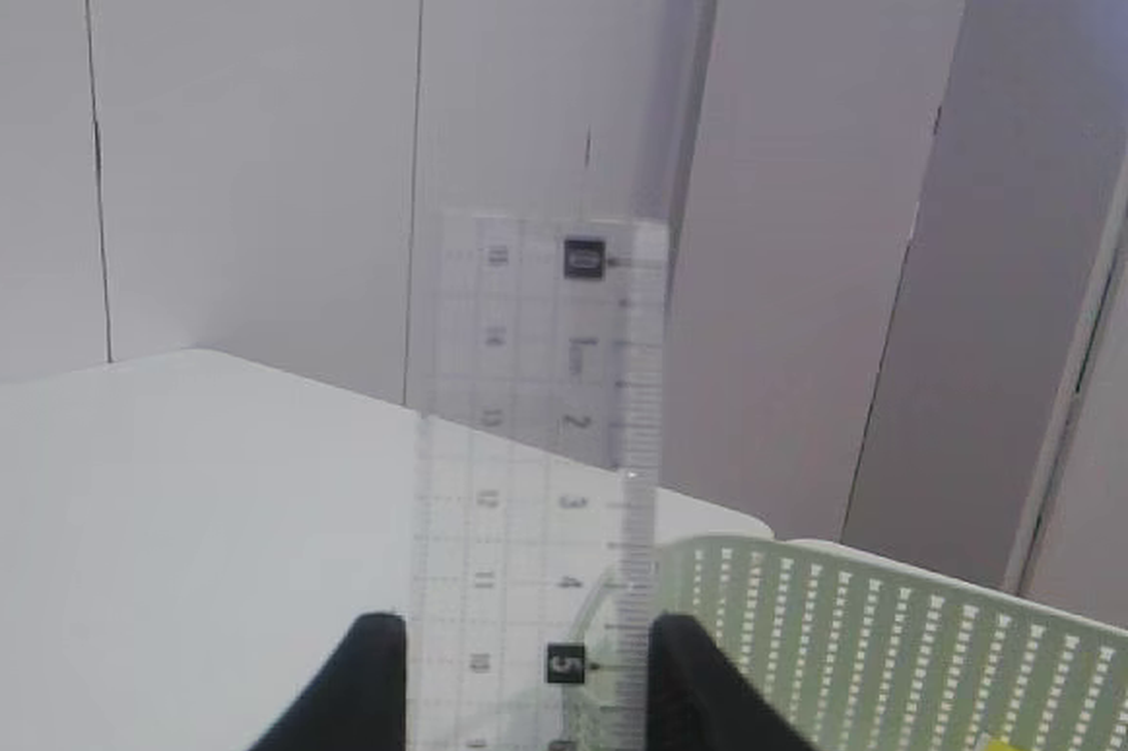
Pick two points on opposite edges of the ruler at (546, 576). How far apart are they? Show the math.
Actual size ≈ 2.9 cm
Edges: (414, 572), (650, 580)
Apparent size = √((650 − 414)² + (580 − 572)²) = 236 px
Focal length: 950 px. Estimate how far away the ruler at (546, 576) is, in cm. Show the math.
Depth = focal length × actual size ÷ apparent size = 950 × 2.9 ÷ 236 = 11.7 cm
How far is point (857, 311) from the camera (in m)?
1.663
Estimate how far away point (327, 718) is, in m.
0.091
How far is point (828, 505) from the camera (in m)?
1.785
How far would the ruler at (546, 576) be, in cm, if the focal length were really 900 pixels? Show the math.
Depth = focal length × actual size ÷ apparent size = 900 × 2.9 ÷ 236 = 11.1 cm
